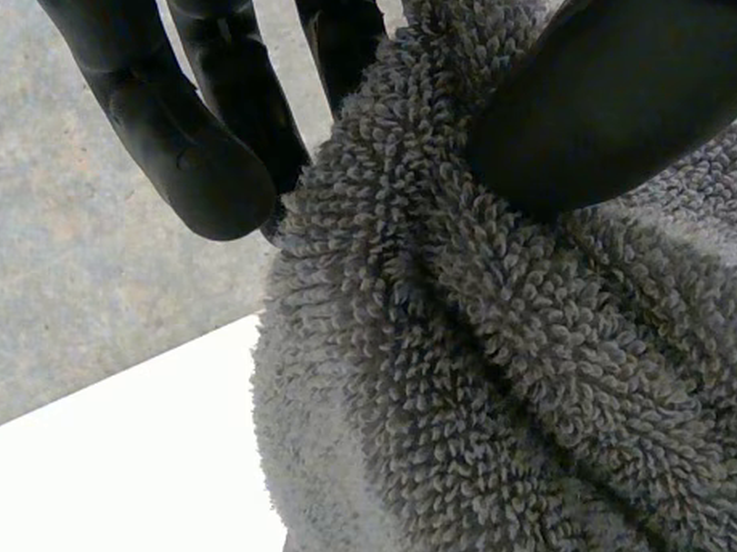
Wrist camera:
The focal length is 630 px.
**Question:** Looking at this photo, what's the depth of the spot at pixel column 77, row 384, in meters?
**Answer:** Its depth is about 0.617 m.

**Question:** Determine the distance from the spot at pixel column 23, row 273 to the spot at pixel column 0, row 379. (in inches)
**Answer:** About 4.0 in.

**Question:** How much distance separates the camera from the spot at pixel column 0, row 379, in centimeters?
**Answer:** Roughly 59.9 cm.

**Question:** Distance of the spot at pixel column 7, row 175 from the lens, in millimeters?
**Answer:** The spot at pixel column 7, row 175 sits about 564 mm away.

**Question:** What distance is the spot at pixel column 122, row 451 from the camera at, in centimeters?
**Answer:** Roughly 45.8 cm from the viewpoint.

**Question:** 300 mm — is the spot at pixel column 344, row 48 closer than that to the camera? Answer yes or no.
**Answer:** Yes.

